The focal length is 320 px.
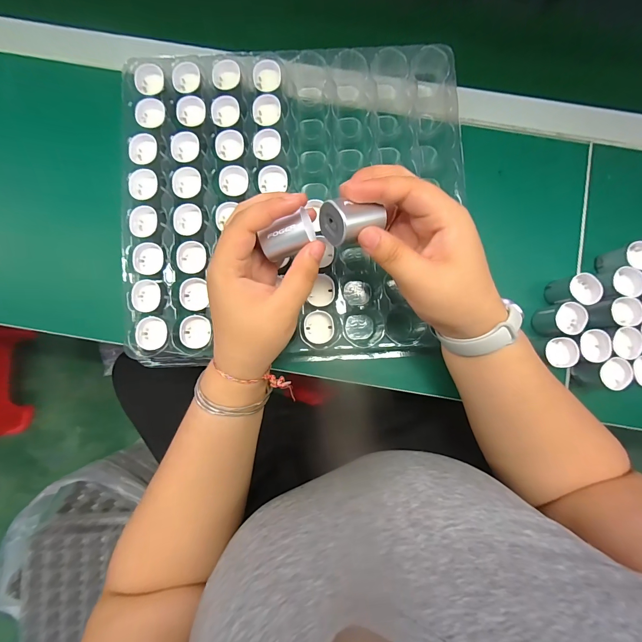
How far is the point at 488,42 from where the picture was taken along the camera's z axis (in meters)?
1.082

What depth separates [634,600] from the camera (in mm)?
147

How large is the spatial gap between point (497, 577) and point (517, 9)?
1.433 metres

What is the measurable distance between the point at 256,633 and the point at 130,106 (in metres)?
0.425

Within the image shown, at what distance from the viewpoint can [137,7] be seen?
3.246 feet

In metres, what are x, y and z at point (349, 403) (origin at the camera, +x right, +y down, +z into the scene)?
(0.044, 0.130, 0.508)

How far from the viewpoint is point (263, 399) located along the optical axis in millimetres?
269

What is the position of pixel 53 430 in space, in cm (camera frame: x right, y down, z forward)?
(-86.1, 35.1, 103.0)

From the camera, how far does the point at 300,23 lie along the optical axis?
1.260 m

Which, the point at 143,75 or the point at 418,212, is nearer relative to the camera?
the point at 418,212

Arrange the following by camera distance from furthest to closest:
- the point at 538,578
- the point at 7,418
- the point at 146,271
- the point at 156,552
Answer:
the point at 7,418 → the point at 146,271 → the point at 156,552 → the point at 538,578

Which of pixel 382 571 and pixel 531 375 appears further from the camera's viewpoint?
pixel 531 375

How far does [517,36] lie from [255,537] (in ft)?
4.863

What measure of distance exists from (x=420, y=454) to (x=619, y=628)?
131 mm

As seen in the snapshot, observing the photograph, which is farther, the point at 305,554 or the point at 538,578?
the point at 305,554

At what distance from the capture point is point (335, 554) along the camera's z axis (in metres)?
0.198

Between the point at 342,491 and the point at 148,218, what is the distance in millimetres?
307

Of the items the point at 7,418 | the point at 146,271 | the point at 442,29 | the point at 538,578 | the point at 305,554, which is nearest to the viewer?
the point at 538,578

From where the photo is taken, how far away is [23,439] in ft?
3.329

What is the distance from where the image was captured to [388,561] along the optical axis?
184mm

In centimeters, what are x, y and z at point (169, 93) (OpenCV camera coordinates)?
(-14.9, -22.4, 31.6)

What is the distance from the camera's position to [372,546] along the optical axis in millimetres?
194

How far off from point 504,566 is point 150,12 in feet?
5.066
